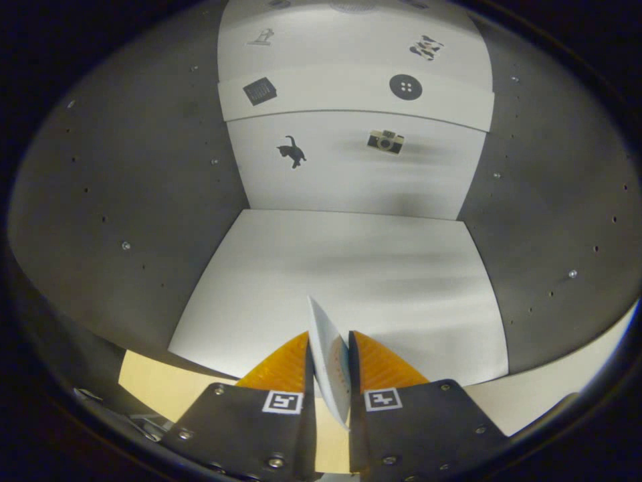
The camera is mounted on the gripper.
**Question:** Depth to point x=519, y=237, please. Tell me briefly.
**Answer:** It's roughly 6.0 in from the lens.

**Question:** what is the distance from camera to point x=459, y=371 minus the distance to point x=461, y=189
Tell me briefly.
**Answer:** -4.7 in.

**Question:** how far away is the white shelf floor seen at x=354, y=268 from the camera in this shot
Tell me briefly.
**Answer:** 9.4 in.

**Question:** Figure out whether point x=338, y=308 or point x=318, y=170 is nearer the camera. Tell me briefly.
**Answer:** Going with point x=338, y=308.

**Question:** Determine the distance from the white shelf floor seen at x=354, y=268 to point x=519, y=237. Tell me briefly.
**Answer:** I get 7.3 in.

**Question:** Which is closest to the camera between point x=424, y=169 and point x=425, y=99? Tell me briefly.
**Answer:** Point x=425, y=99 is closest.

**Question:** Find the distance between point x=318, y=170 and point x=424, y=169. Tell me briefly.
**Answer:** I'd say 5.6 in.

